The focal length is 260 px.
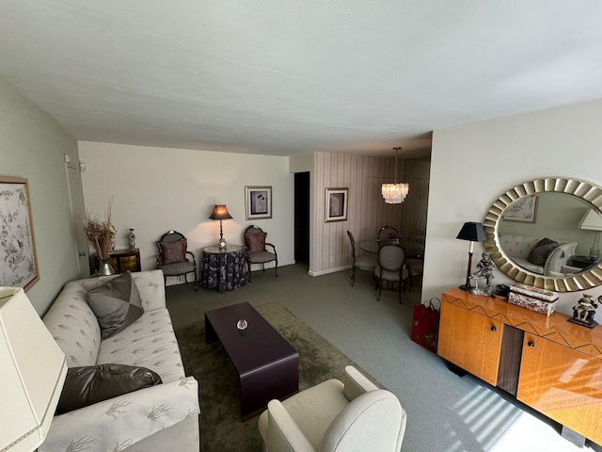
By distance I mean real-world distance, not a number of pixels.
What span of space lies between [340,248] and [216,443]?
13.6ft

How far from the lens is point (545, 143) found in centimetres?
218

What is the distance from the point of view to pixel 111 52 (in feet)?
4.13

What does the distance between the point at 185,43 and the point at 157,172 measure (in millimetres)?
3702

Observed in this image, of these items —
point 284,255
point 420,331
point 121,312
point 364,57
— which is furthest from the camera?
point 284,255

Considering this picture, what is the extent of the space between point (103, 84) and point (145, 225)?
3.15 metres

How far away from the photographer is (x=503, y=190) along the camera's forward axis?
2443mm

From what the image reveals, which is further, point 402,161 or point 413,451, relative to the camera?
point 402,161

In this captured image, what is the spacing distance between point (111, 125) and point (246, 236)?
9.22 feet

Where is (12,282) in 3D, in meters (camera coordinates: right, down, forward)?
(-1.60, 0.31, 1.46)

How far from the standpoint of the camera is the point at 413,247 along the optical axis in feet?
16.8

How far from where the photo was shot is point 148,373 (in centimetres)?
142

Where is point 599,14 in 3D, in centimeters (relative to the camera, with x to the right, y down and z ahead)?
(112, -79, 99)

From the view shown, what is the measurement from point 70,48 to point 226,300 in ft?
11.4

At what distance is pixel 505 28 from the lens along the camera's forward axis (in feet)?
3.52

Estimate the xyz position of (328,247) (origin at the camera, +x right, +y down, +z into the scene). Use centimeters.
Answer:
(57, 43, 538)

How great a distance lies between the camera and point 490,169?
8.25 ft

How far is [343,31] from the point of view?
1.09 meters

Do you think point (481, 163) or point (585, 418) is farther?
point (481, 163)

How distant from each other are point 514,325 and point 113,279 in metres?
3.57

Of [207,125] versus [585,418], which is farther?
[207,125]

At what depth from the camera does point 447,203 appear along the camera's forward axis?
2.89 m

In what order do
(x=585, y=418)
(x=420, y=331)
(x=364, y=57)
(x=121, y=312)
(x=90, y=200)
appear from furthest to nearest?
1. (x=90, y=200)
2. (x=420, y=331)
3. (x=121, y=312)
4. (x=585, y=418)
5. (x=364, y=57)
